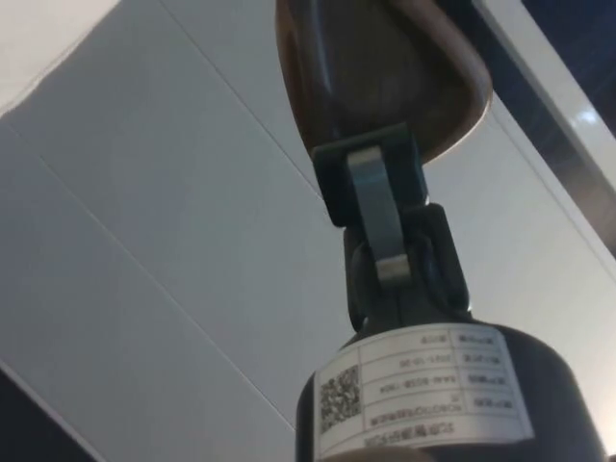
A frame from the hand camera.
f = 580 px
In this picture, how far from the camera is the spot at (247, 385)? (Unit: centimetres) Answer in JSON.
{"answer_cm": 147.2}
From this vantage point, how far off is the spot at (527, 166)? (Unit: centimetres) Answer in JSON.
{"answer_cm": 137.9}
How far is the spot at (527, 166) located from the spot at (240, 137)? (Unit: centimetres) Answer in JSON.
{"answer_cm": 67.3}
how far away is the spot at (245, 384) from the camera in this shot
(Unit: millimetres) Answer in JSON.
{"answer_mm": 1471}
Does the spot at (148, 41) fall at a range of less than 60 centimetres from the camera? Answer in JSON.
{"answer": false}
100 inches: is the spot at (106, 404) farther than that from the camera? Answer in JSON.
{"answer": false}
